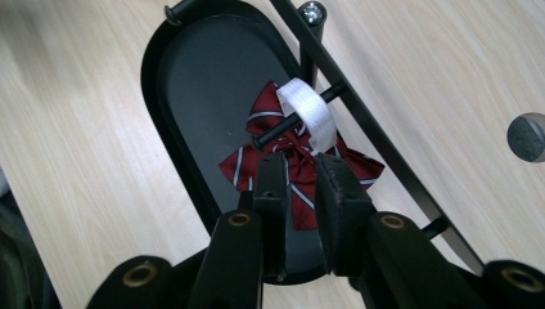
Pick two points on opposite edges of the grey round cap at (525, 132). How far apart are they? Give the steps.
Actual span: about 4.6 cm
Endpoints: (525, 113), (525, 160)
Span in pixels = 160 - 113 = 47 px
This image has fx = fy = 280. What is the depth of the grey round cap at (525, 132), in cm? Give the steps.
Depth = focal length * actual span / span in pixels = 280 * 4.6 / 47 = 27.4 cm
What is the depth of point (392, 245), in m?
0.06
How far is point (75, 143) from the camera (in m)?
0.32
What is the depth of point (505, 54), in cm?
28.0
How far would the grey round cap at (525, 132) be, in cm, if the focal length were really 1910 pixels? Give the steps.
Depth = focal length * actual span / span in pixels = 1910 * 4.6 / 47 = 186.9 cm
